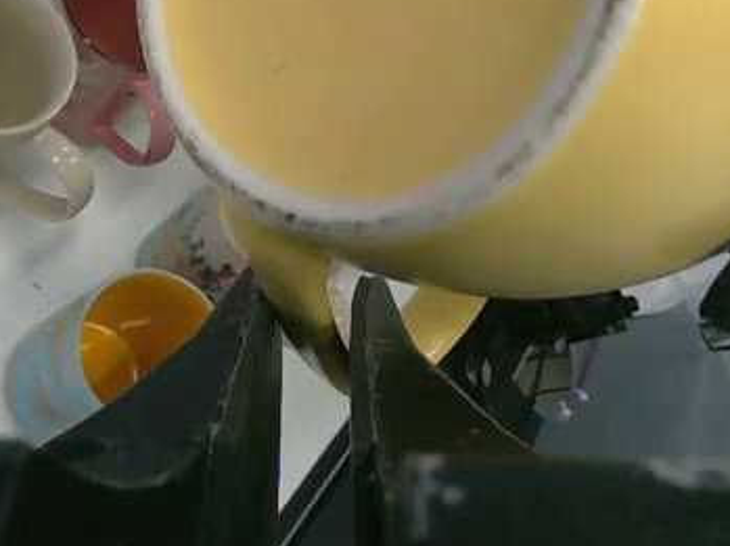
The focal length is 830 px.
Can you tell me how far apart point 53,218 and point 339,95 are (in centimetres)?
37.6

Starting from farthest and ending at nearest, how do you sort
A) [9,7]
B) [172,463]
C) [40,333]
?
[40,333] > [9,7] > [172,463]

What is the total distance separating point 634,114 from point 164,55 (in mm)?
60

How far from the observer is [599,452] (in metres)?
0.799

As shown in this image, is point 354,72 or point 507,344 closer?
point 354,72

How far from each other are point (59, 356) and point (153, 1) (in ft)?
1.111

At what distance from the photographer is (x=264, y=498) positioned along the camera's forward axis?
0.370 feet

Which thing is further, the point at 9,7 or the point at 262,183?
the point at 9,7

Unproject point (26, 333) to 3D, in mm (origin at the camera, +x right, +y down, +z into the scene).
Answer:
(-203, 36, 492)

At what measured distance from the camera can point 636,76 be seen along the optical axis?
85mm

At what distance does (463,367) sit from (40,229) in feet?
1.189

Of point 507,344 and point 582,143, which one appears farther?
point 507,344

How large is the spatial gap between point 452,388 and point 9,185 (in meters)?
0.411

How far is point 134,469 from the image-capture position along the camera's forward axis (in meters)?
0.066

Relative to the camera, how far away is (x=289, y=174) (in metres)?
0.100

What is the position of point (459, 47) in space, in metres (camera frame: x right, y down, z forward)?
(0.011, -0.025, 0.090)

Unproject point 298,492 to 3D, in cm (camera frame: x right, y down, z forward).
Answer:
(-4.7, 15.1, 58.7)

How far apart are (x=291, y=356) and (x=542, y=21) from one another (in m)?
0.536

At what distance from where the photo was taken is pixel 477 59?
89mm

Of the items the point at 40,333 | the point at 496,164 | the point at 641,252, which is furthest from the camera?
the point at 40,333

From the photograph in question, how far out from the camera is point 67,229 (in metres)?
0.524

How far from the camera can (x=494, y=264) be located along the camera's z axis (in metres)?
0.105

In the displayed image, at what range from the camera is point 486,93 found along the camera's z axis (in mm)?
89
